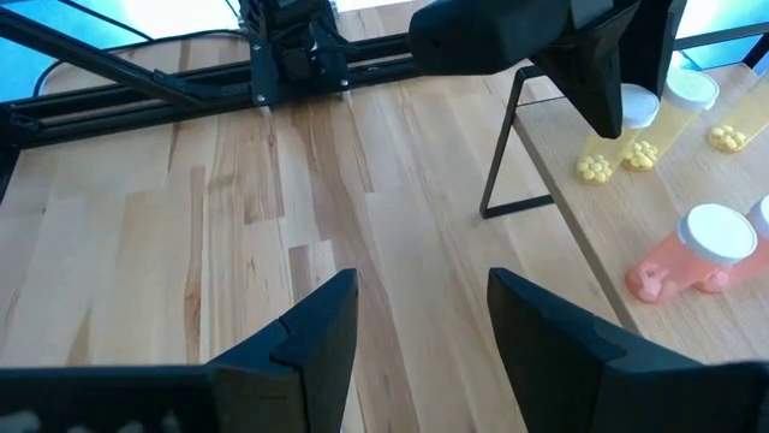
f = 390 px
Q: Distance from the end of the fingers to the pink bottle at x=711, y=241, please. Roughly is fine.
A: I'd put it at 5 in.
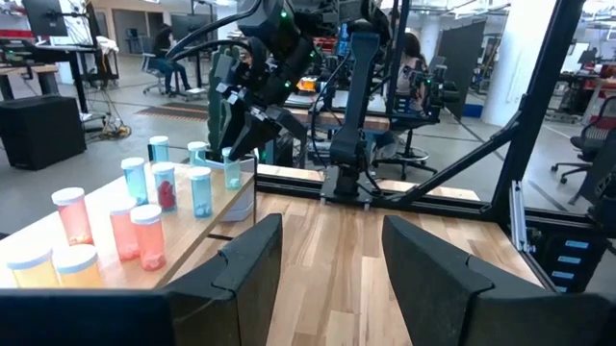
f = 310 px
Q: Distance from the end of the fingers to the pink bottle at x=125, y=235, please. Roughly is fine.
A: I'd put it at 11 in.
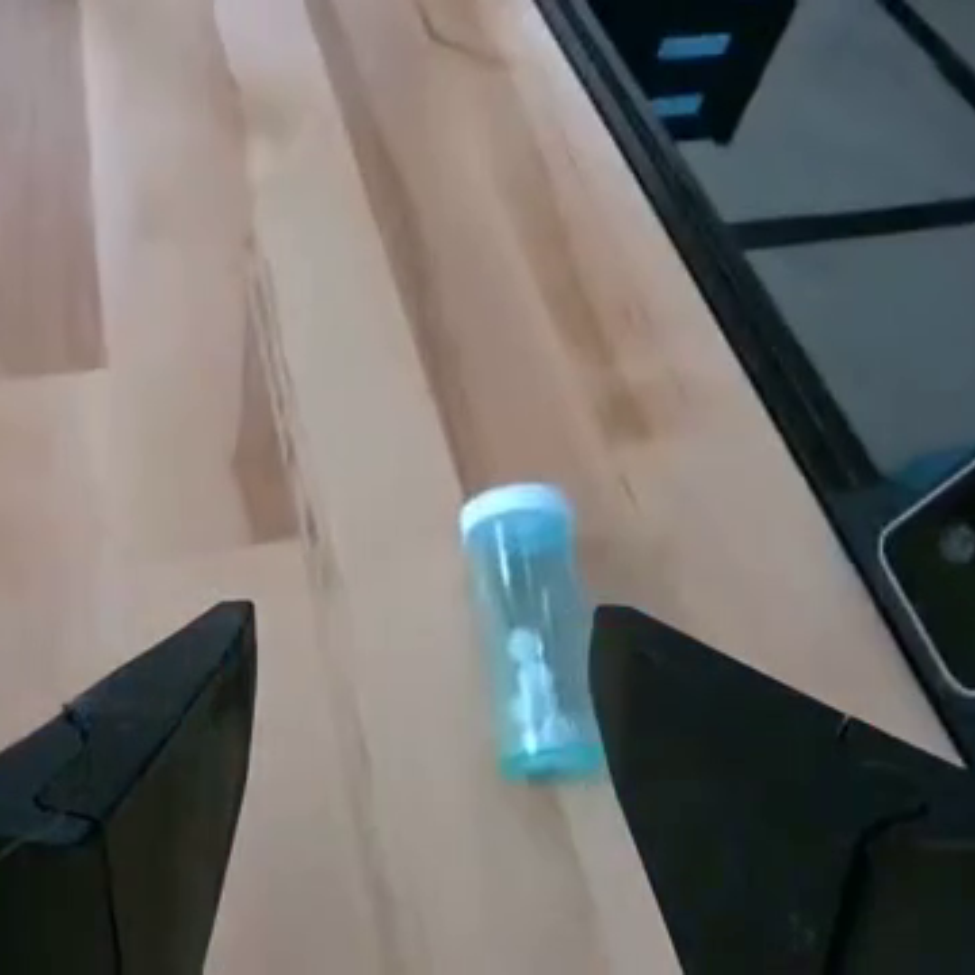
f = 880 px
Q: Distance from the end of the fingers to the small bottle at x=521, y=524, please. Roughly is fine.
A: I'd put it at 4 in.
